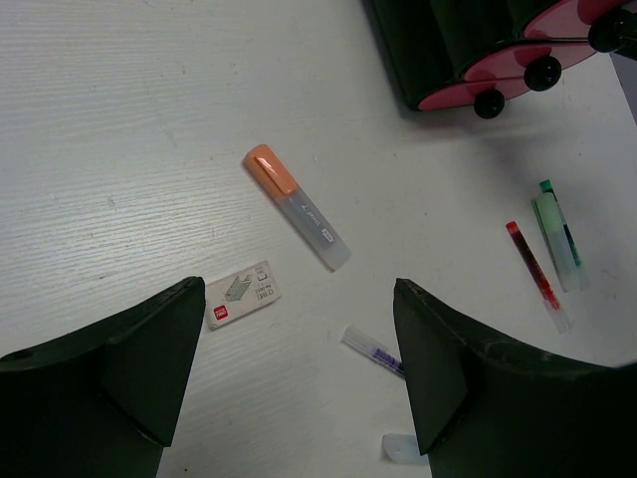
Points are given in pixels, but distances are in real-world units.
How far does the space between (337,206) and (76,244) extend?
0.202m

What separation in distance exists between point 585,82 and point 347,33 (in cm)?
42.4

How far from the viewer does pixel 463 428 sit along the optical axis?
81 millimetres

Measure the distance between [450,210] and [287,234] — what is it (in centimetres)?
18.7

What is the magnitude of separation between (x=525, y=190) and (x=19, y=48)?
50.1 cm

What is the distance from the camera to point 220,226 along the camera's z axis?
29.6 cm

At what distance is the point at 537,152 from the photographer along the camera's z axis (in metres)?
0.492

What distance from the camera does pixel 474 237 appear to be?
412 millimetres

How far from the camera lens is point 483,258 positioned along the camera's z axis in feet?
1.349

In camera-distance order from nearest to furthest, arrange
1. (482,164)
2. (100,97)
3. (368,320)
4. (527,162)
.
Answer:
(100,97) < (368,320) < (482,164) < (527,162)

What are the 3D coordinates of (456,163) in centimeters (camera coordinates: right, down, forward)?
(15.7, -8.5, 42.1)

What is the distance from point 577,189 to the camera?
1.690 ft

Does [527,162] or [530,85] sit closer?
[530,85]

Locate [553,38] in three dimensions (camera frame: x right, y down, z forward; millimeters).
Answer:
(196, -165, 311)

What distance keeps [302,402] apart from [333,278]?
0.101m

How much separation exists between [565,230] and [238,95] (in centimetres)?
41.2

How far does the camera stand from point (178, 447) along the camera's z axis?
10.04 inches

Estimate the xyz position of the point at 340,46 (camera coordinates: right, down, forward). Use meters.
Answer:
(0.029, -0.193, 0.382)

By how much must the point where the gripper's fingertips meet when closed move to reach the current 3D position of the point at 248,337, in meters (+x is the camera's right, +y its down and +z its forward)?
(-0.041, 0.053, 0.139)

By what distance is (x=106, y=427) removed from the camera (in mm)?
81

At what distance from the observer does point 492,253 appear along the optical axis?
0.419 meters

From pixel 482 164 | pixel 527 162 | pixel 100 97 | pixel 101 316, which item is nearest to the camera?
pixel 101 316

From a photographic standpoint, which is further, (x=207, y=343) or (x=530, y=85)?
(x=530, y=85)

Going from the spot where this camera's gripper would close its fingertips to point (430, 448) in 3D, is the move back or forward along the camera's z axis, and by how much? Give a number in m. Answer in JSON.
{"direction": "back", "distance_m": 0.047}

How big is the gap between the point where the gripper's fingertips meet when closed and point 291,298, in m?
0.163

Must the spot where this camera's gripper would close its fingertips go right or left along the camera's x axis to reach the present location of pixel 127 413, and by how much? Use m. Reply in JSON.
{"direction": "left", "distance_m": 0.037}

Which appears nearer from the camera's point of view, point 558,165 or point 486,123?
point 486,123
